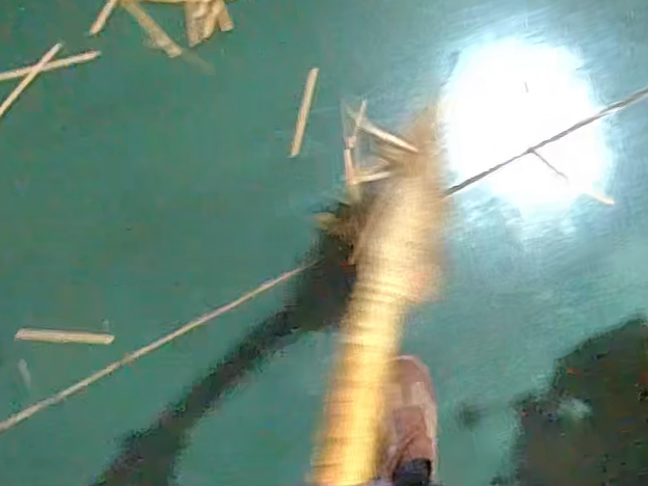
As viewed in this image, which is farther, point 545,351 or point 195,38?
point 545,351

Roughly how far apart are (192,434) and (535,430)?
59.1cm

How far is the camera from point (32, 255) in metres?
0.958

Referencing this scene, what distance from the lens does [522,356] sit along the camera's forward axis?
3.424 feet

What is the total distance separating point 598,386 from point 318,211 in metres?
0.591

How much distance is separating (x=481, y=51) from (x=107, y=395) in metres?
0.834

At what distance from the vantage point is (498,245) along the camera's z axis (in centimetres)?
104.3

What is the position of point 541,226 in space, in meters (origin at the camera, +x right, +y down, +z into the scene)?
(0.381, -0.028, 1.037)

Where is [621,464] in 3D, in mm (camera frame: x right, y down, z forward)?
(520, 387, 1033)

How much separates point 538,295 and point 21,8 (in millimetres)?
997

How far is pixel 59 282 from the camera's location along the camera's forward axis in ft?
3.176

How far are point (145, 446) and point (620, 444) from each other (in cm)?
81.2

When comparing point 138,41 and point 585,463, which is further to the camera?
point 585,463

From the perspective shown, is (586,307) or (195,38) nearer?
(195,38)

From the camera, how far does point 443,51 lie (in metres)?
0.990

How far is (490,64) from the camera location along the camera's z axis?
98.5cm

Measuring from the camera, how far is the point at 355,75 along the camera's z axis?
0.961 metres

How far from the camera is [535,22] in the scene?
102.3 cm

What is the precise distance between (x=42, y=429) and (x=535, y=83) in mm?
980

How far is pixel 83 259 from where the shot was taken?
0.978 metres

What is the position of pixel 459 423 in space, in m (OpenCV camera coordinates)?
(0.235, 0.312, 1.029)
